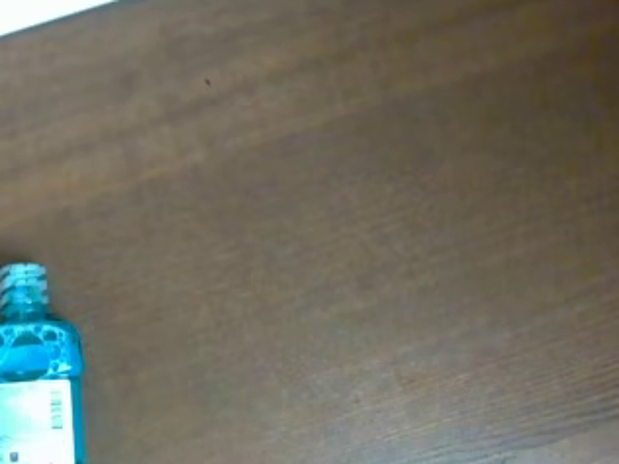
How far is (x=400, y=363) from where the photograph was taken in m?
0.467

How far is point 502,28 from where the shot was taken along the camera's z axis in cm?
55.5

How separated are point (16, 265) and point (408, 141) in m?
0.304

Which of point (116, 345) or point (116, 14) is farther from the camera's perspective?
point (116, 14)

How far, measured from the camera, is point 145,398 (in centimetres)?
42.3

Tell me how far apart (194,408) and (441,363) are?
0.178m

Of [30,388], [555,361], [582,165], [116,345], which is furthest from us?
[582,165]

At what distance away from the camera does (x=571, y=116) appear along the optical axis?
1.791ft

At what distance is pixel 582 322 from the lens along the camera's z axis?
50.3 cm

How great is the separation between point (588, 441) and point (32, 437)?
381 millimetres

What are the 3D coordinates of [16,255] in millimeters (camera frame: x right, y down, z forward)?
(-210, 16, 428)

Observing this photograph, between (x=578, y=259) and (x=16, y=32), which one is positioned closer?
(x=16, y=32)

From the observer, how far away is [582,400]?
48.8cm

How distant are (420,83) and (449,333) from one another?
0.640 feet

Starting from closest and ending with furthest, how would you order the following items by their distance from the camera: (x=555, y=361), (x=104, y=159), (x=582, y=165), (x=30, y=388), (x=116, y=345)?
(x=30, y=388) < (x=116, y=345) < (x=104, y=159) < (x=555, y=361) < (x=582, y=165)

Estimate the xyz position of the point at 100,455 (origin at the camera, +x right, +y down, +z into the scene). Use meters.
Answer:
(-0.141, 0.152, 0.407)

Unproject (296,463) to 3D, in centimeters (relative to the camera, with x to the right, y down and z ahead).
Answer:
(-0.9, 15.8, 43.4)

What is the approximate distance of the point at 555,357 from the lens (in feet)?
1.613

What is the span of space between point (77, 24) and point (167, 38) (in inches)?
2.83

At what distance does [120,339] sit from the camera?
0.429 meters

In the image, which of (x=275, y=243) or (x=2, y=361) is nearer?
(x=2, y=361)

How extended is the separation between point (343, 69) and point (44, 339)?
0.306m

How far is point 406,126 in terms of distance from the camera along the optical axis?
516 mm
